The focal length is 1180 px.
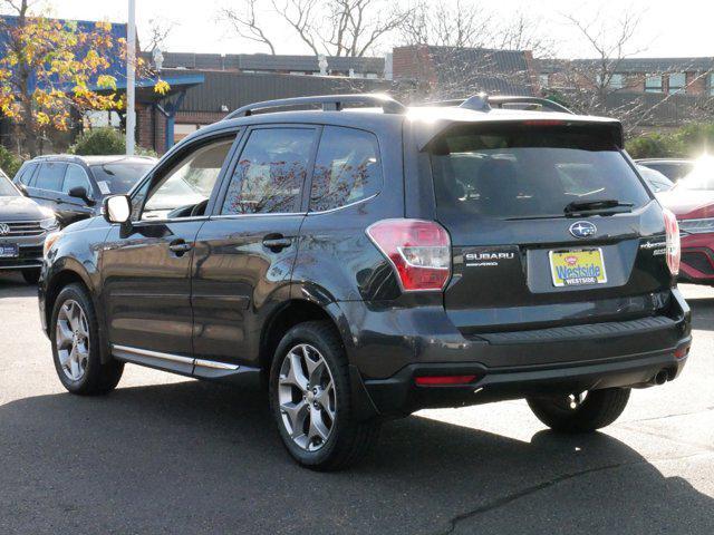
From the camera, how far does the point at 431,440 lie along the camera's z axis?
630 centimetres

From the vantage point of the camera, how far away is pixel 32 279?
1644cm

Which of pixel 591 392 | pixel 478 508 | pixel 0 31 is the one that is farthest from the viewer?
pixel 0 31

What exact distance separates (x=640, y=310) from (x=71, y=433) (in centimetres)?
317

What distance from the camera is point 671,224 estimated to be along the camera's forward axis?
19.1 feet

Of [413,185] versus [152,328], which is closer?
[413,185]

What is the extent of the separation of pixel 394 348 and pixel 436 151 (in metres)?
0.92

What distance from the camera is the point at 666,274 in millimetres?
5711

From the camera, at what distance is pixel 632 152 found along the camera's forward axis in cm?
3588

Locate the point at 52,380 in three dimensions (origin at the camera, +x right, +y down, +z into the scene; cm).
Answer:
(-211, 79, 821)

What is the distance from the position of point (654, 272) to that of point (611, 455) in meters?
0.97

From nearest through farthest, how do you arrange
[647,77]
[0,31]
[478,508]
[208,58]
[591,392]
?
[478,508] → [591,392] → [0,31] → [647,77] → [208,58]

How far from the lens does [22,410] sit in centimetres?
715

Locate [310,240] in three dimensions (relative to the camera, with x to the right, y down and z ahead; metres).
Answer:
(-0.22, -0.13, 5.57)

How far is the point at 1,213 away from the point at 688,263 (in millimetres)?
8870

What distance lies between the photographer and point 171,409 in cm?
727

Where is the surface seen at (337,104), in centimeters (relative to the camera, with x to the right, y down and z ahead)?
(-10, -83, 600)

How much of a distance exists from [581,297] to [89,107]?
27730 millimetres

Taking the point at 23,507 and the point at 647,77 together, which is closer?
the point at 23,507

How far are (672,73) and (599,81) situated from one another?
601 cm

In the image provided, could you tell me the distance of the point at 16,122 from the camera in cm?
3050

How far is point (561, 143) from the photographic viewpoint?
5648 mm

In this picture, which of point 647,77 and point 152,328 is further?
point 647,77
